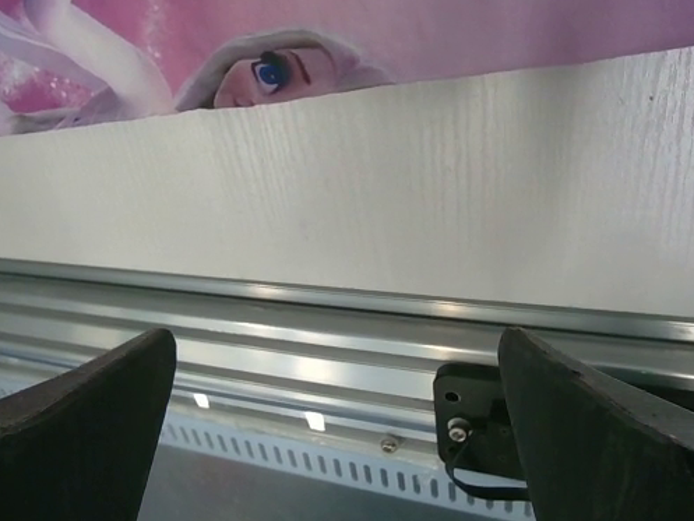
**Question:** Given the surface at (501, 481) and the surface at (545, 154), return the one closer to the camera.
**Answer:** surface at (545, 154)

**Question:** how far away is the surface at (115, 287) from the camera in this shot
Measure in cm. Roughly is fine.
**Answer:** 35

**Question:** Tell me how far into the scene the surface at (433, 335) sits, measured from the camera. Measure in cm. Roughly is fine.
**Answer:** 28

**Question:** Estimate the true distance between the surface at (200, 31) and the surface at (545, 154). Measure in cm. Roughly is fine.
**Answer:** 15

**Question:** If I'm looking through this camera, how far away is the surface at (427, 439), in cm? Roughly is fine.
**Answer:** 31

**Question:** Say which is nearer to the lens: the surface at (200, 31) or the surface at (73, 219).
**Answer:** surface at (200, 31)

